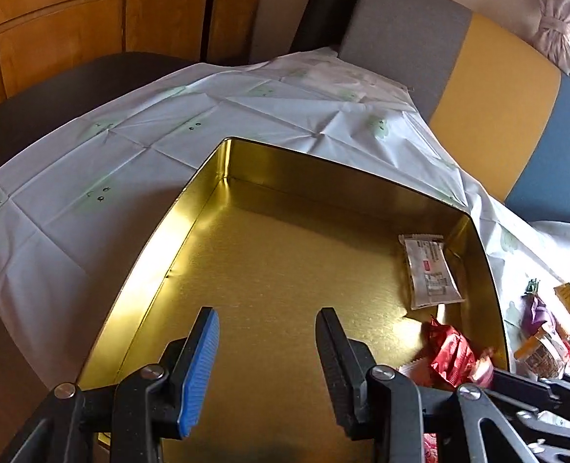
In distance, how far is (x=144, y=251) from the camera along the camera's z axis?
0.587 feet

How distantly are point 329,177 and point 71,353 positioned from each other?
0.282m

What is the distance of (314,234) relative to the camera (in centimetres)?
28.7

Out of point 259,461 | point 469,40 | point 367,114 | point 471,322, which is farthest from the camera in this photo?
point 469,40

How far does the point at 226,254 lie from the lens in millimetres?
255

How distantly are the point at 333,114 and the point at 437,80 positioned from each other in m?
0.615

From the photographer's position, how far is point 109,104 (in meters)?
0.400

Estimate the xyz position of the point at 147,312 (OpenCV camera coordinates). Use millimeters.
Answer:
(-102, 61, 203)

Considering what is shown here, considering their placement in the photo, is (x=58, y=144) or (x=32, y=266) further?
(x=58, y=144)

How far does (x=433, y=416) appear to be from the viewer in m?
0.063

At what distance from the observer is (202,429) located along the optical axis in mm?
159

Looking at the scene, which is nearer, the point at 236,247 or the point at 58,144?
the point at 236,247

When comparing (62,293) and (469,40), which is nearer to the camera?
(62,293)

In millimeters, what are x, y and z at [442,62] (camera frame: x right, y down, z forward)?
(519, -547, 769)

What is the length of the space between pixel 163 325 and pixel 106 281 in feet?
0.214

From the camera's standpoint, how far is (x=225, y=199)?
297mm

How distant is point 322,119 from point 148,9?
71.1 centimetres

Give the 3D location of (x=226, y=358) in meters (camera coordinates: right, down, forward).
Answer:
(-0.040, 0.089, 0.196)

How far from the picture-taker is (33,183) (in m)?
0.258

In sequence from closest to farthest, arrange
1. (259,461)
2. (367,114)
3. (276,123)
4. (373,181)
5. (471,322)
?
(259,461), (471,322), (373,181), (276,123), (367,114)

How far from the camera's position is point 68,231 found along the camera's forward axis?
0.233 m

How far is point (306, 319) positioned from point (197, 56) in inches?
44.62

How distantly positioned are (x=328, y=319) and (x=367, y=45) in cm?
102.7
